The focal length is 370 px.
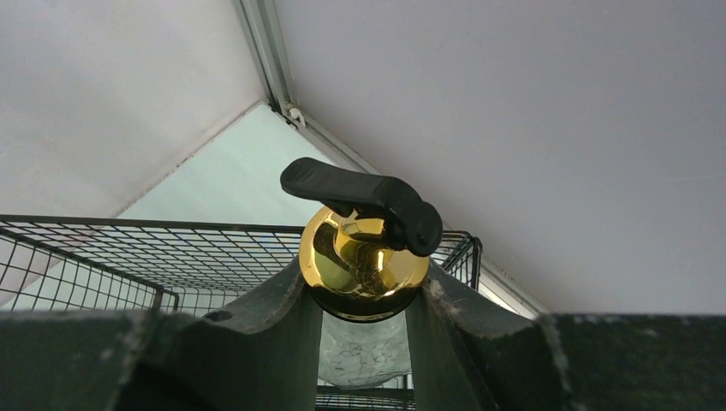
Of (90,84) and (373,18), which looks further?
(90,84)

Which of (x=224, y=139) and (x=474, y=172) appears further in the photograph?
(x=224, y=139)

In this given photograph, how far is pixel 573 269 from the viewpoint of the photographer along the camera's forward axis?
1.116 ft

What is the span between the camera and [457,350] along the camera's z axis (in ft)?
0.203

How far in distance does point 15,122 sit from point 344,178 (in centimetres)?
35.6

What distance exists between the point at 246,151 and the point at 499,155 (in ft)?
1.010

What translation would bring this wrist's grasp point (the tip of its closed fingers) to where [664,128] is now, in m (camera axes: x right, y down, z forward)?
(0.161, -0.060, 0.046)

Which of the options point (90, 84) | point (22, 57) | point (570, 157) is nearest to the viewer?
point (570, 157)

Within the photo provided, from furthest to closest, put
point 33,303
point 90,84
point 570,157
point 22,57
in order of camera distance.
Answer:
point 33,303, point 90,84, point 22,57, point 570,157

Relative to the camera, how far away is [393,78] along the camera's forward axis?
33.5cm

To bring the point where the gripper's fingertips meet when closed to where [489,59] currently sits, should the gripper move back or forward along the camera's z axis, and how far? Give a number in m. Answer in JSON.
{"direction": "forward", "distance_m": 0.095}

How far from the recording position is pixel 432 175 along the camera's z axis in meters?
0.403

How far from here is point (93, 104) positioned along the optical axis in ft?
1.113

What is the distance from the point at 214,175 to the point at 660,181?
1.417 feet

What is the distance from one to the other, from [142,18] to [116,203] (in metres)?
0.216

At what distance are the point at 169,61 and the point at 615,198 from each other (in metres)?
0.416

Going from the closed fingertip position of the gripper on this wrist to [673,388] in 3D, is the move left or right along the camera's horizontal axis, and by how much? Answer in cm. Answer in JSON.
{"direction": "right", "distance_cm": 2.6}

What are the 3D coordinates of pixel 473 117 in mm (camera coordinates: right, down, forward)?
(87, -72, 296)

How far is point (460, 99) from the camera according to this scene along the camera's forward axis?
29.3cm

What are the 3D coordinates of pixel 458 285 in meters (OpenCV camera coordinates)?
(0.024, 0.021, 0.097)

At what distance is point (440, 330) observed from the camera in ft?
0.248

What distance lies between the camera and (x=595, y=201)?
0.266 metres

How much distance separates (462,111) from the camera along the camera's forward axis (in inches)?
11.82

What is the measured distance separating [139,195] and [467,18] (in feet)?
1.351

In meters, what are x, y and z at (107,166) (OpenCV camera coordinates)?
(-0.278, -0.044, 0.392)

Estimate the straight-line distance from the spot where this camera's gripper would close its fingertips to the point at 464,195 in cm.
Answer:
26.0

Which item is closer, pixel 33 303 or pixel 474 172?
pixel 474 172
